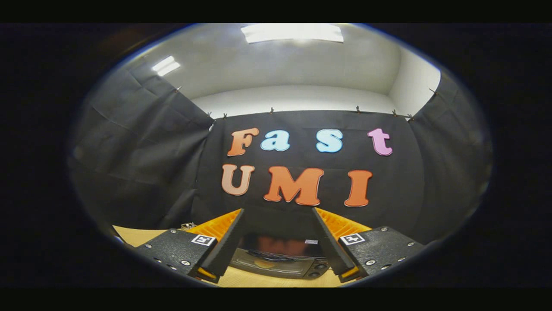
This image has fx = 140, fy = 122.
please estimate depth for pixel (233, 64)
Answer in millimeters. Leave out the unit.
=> 1743
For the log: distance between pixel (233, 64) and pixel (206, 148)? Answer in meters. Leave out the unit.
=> 1.78
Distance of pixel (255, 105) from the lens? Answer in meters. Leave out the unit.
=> 2.16
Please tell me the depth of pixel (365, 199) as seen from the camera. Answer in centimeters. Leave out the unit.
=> 82
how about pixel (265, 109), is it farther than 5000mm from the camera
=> No
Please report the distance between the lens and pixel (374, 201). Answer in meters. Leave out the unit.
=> 0.79
